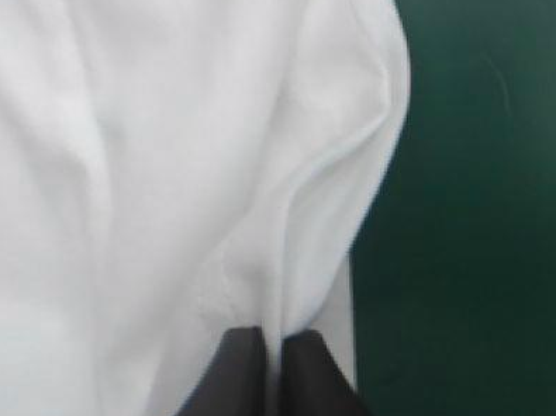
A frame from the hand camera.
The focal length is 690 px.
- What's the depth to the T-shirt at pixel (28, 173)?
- About 17.5 cm
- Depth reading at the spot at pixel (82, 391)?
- About 18.0 cm
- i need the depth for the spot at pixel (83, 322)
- About 17.9 cm
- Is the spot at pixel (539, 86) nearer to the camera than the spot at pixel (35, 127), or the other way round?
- The spot at pixel (539, 86)
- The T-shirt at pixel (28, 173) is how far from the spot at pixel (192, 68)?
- About 5.3 cm
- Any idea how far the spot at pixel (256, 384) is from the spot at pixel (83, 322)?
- About 9.3 cm
